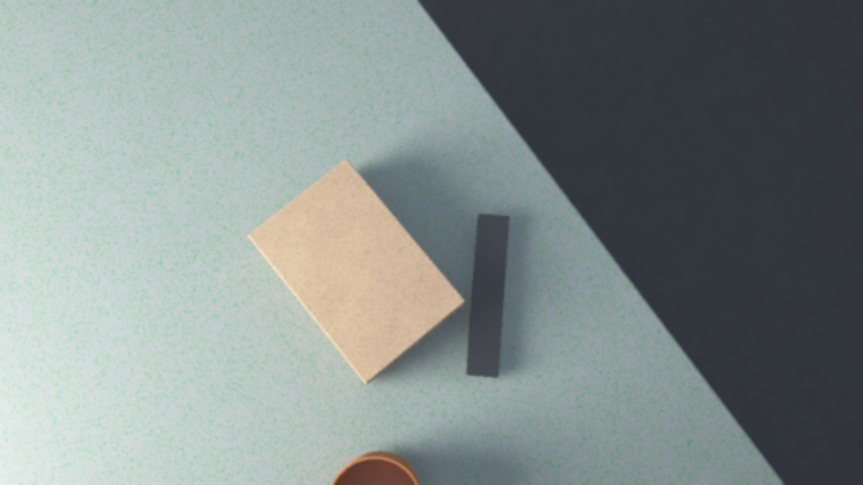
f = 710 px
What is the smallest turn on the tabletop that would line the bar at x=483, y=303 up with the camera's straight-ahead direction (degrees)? 4
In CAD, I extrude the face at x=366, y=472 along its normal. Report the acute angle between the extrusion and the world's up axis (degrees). 0
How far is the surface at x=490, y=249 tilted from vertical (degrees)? 90
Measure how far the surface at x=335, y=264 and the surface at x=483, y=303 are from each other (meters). 0.117
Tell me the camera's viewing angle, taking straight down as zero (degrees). 10
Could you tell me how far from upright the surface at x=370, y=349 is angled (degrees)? 90
